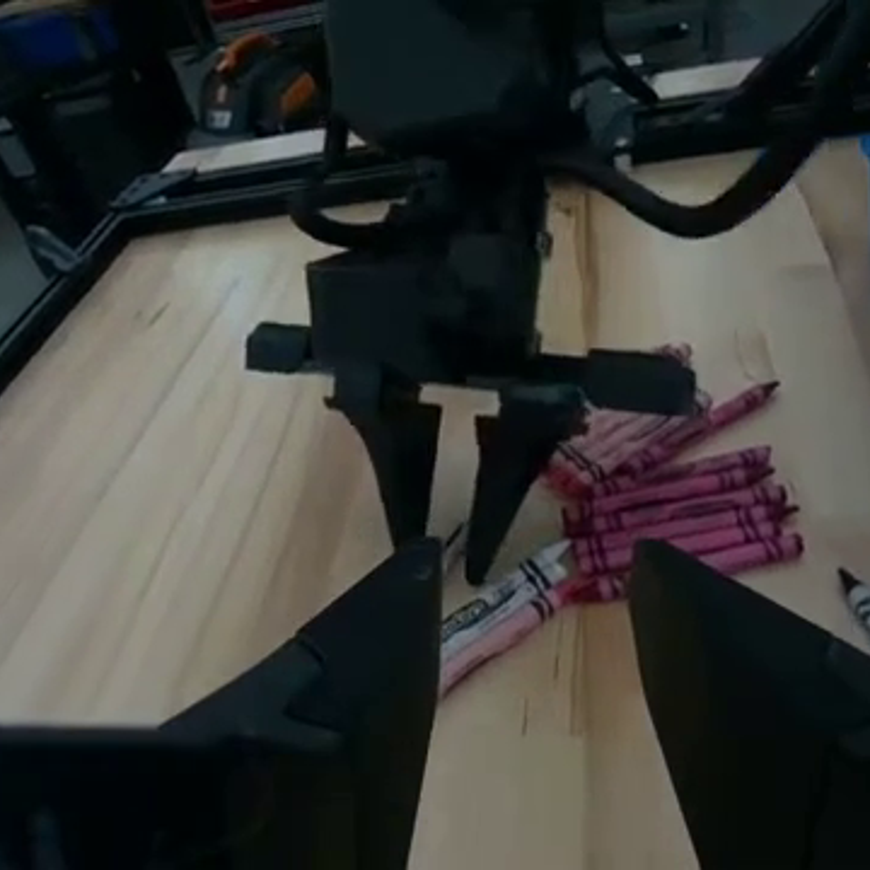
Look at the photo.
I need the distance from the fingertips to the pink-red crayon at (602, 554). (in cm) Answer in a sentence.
Right now, the pink-red crayon at (602, 554) is 20.7 cm from the gripper tips.
